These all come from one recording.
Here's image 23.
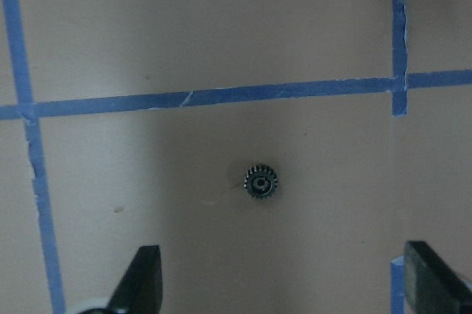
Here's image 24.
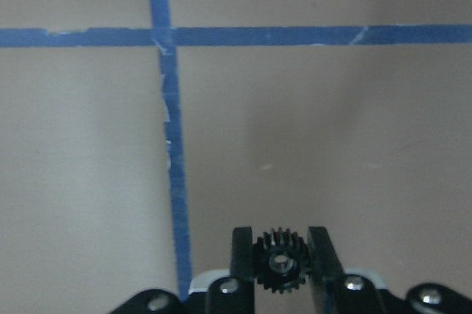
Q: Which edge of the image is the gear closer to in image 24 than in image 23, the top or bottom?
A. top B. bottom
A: B
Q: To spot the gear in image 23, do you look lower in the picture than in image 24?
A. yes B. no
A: B
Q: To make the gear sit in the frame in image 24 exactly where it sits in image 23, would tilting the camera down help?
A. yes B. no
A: A
